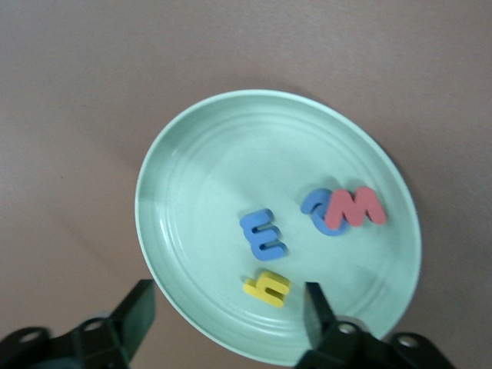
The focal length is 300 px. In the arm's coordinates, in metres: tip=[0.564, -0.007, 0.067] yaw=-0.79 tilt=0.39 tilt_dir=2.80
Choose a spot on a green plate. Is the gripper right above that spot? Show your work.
Green plate: at (193, 154)
Going straight down, the gripper lands at: (263, 251)
Gap right in the image: about -0.053 m
Gap up in the image: about 0.070 m
Image right, in the arm's axes = (cos(yaw), sin(yaw)) = (cos(-0.79), sin(-0.79)) = (0.704, -0.710)
Image up, in the arm's axes = (-sin(yaw), cos(yaw)) = (0.710, 0.704)
Move = gap right * image right + gap up * image up = -0.053 * (0.704, -0.710) + 0.070 * (0.710, 0.704) = (0.012, 0.087) m
Goal = tip + move = (0.564, -0.007) + (0.012, 0.087) = (0.576, 0.080) m
Distance to move = sqrt(0.012^2 + 0.087^2) = 0.088 m
Lined up (within 0.02 m)? 0.088 >= 0.02, so no
